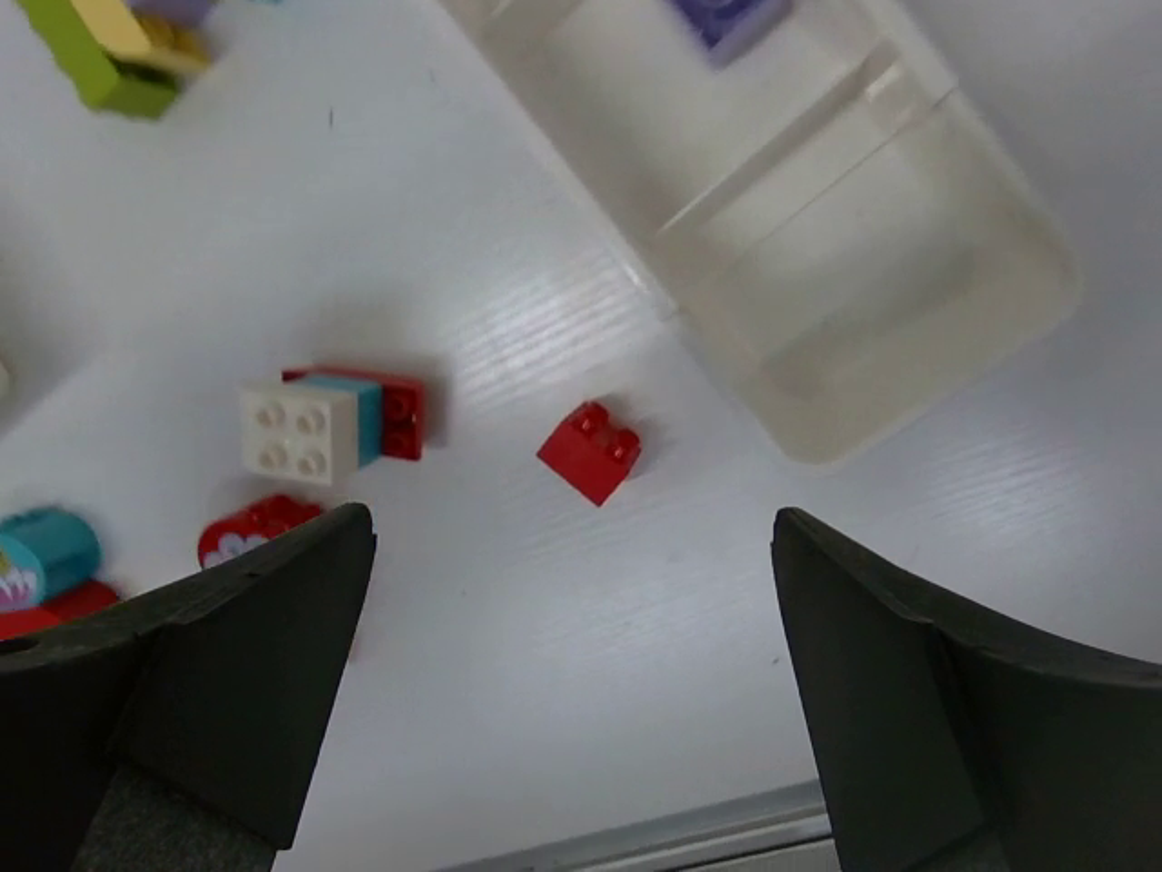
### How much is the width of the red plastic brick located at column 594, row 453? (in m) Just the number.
0.030

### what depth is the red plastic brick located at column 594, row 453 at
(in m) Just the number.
0.265

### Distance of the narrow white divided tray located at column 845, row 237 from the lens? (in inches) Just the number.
10.0

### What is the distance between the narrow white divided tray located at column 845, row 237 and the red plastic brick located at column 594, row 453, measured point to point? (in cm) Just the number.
11.9

